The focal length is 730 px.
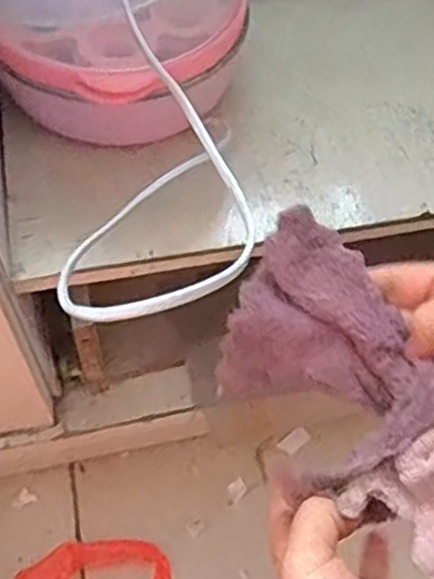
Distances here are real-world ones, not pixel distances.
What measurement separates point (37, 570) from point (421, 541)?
32.3 cm

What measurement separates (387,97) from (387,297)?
0.182 meters

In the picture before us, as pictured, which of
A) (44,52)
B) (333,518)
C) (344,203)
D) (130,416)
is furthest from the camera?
(130,416)

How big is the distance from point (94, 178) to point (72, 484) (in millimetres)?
269

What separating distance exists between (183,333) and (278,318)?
0.186 meters

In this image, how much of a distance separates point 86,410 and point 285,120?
0.235 m

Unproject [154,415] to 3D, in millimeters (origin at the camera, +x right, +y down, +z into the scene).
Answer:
(-41, 84, 511)

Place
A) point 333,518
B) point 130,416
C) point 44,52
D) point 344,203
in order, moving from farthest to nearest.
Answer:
point 130,416 → point 344,203 → point 44,52 → point 333,518

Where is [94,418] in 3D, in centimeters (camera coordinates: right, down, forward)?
(-8.1, 8.5, 51.0)

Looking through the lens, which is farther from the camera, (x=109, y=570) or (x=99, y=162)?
(x=109, y=570)

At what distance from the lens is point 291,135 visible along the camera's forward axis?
1.482 ft

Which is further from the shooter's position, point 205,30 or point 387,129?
point 387,129

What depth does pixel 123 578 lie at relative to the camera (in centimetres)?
55.2

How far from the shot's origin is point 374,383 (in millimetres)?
337

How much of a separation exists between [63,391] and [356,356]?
0.245m

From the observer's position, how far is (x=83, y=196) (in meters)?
0.425

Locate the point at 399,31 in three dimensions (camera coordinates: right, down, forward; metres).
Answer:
(0.132, -0.186, 0.507)

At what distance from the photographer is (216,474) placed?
59.0cm

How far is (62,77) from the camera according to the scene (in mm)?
370

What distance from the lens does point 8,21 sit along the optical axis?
37.5 cm

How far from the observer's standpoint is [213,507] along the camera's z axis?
57.8cm

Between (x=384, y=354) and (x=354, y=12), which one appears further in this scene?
(x=354, y=12)

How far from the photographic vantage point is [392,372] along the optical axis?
1.088 ft
